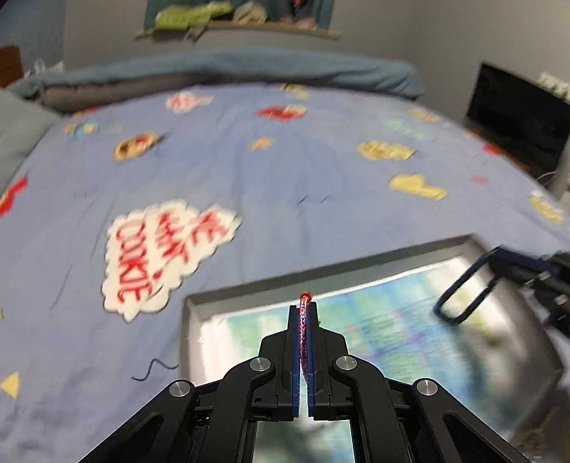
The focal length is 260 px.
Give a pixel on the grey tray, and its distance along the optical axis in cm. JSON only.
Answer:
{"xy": [197, 308], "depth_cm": 17.7}

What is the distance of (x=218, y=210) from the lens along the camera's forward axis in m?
0.291

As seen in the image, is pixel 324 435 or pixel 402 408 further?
pixel 324 435

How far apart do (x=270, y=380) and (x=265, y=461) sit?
103 millimetres

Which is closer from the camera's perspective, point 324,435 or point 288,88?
point 324,435

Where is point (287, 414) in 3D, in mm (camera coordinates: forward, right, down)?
(61, 0, 52)

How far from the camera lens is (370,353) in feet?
0.570

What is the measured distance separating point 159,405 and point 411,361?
0.602ft

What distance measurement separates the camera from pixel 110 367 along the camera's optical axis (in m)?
0.144

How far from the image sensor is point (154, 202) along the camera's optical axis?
0.295 m

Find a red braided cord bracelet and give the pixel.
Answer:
(303, 329)

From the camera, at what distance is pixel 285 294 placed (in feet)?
0.646

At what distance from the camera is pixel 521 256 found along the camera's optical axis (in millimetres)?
126

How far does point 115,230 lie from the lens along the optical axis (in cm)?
25.2

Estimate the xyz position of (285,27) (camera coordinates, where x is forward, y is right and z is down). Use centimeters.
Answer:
(160.1, -3.7, -163.0)

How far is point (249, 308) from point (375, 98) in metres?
0.988

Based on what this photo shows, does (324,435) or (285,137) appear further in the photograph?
(285,137)

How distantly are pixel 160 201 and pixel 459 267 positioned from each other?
36.0 centimetres

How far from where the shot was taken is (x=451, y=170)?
44.4 centimetres
